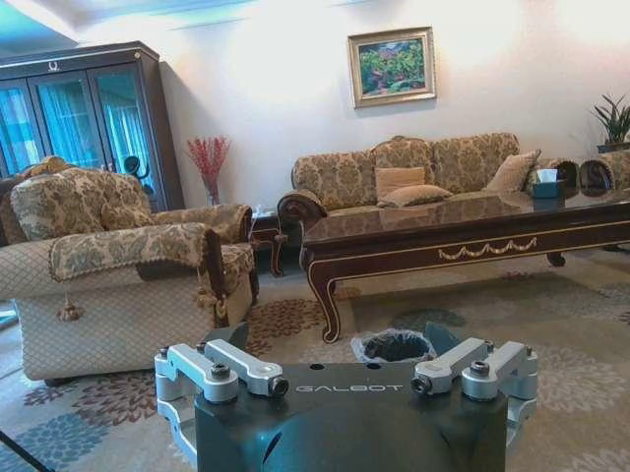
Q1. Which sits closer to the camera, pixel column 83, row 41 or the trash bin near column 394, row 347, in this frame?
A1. The trash bin near column 394, row 347

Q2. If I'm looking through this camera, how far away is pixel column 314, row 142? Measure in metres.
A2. Approx. 3.79 meters

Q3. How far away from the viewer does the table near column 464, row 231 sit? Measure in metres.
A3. Approx. 1.77 meters

